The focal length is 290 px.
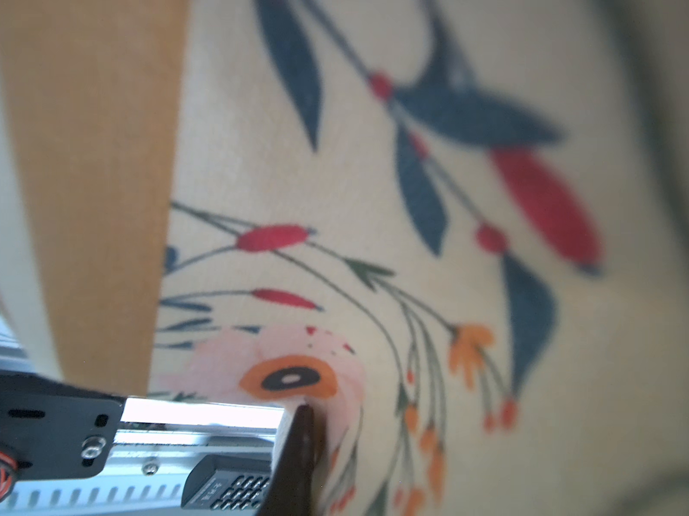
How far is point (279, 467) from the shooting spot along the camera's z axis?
0.226 ft

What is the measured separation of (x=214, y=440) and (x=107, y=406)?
79 mm

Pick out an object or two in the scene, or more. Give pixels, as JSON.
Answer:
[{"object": "fabric", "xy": [379, 179]}]

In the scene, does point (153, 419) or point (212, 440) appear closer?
point (153, 419)

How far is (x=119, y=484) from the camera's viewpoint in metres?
0.20

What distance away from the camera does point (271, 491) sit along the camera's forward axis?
66 millimetres

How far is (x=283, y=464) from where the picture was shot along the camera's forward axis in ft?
0.23

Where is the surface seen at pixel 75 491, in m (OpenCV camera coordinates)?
(-0.182, 0.148, 0.184)

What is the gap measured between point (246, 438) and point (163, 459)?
5.7cm

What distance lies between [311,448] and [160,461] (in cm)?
19.7

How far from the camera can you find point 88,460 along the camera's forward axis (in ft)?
0.56

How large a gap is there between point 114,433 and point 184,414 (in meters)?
0.04

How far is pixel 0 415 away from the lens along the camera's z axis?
0.14 metres

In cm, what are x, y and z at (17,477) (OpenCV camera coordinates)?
(-19.1, 12.0, 15.6)

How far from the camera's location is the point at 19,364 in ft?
0.45

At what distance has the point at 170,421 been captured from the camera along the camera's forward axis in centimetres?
18.9
